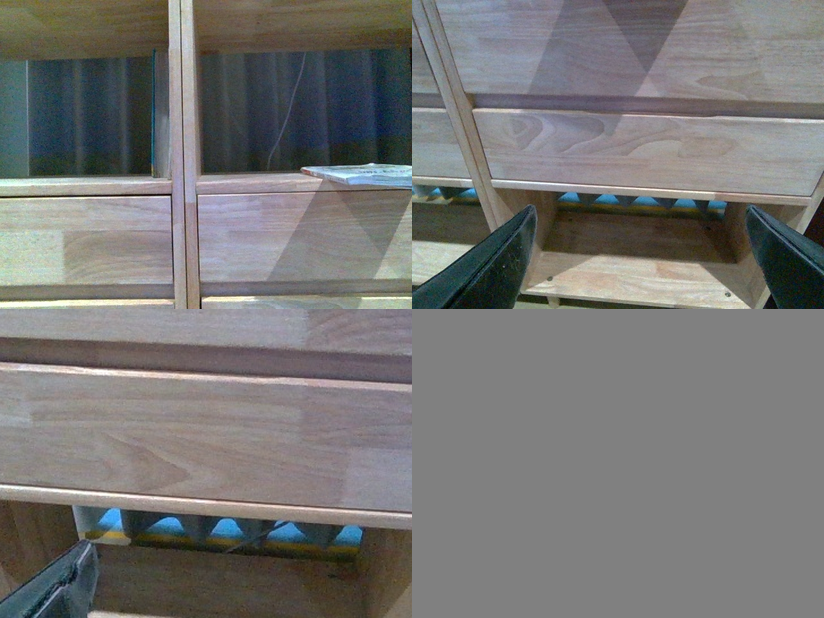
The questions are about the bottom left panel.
Operator: Robot, how far forward along the gripper's pointing direction is the drawer fronts located at [190, 431] from your fingertips? I need it in m. Return JSON.
Robot: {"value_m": 0.302}
Operator: How far to the side of the end effector does the drawer fronts located at [190, 431] lie? I need it in m. Return JSON. Use signs: + is right.
Robot: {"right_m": -0.049}
